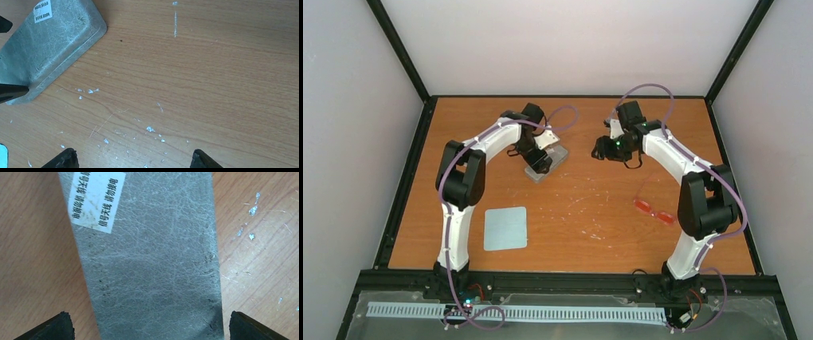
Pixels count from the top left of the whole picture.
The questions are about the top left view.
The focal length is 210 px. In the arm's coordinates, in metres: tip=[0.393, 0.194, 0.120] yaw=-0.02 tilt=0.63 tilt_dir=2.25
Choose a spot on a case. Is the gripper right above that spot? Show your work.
Case: at (49, 40)
Spot straight below the gripper: (184, 119)
Gap right in the image ≈ -0.131 m
Gap up in the image ≈ 0.080 m
Image right, in the arm's axes = (cos(yaw), sin(yaw)) = (cos(-0.02), sin(-0.02)) = (1.000, -0.020)
Image up, in the arm's axes = (-sin(yaw), cos(yaw)) = (0.020, 1.000)
Move = gap right * image right + gap up * image up = -0.131 * (1.000, -0.020) + 0.080 * (0.020, 1.000) = (-0.129, 0.083) m
New position = tip + move = (0.393, 0.194) + (-0.129, 0.083) = (0.264, 0.277) m
Distance to move = sqrt((-0.129)^2 + 0.083^2) = 0.153 m
Lined up (within 0.02 m)? 0.153 >= 0.02, so no
